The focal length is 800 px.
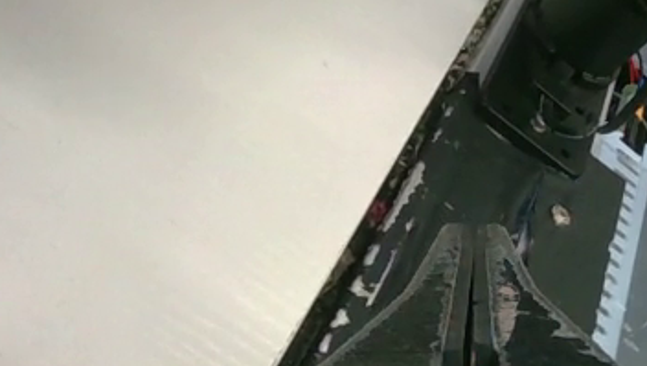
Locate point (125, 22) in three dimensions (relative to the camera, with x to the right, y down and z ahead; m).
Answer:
(-0.077, -0.065, 0.339)

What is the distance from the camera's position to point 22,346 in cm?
26.0

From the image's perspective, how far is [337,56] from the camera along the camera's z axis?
1.259 ft

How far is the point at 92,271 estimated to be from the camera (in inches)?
11.05

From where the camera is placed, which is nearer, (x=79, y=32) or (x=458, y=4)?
(x=79, y=32)

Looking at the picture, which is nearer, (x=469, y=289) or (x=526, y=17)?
(x=469, y=289)

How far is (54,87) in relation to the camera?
0.309m

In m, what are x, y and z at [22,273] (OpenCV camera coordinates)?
(-0.091, 0.027, 0.271)

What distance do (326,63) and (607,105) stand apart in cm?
19.1

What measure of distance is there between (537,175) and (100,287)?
22.0 centimetres

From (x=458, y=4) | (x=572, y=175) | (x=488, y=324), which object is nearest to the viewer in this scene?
(x=488, y=324)

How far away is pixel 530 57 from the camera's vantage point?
43.4cm

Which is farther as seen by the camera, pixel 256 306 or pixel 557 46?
pixel 557 46

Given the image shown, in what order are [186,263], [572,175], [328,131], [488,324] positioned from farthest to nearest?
[572,175] → [328,131] → [186,263] → [488,324]

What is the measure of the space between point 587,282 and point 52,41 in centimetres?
25.5

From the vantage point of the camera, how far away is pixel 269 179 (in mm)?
330

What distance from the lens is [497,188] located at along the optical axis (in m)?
0.382

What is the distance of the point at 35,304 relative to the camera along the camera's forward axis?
268mm

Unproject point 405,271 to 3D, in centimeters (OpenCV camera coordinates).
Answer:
(3.5, 3.7, 33.4)

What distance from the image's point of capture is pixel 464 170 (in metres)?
0.380

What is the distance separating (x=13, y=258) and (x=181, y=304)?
0.053 meters

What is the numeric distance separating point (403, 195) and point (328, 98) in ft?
0.185

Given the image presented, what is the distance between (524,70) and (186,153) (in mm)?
202
